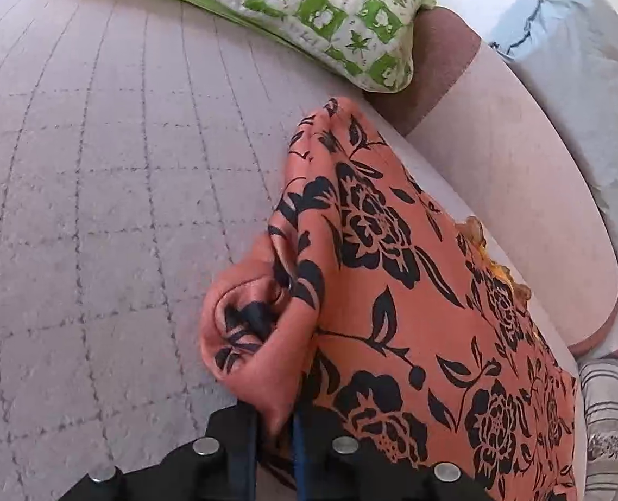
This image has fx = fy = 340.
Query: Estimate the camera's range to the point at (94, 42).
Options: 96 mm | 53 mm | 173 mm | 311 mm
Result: 173 mm
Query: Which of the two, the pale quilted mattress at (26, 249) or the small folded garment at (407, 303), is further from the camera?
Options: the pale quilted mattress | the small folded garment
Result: the small folded garment
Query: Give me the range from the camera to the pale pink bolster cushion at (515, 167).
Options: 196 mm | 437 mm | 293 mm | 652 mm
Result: 437 mm
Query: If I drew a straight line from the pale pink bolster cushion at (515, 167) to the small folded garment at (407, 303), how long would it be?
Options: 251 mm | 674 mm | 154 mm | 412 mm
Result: 412 mm
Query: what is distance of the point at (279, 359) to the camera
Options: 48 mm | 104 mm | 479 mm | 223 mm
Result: 104 mm
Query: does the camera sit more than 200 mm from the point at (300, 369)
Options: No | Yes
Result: No
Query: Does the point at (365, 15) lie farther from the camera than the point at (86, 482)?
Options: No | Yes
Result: Yes
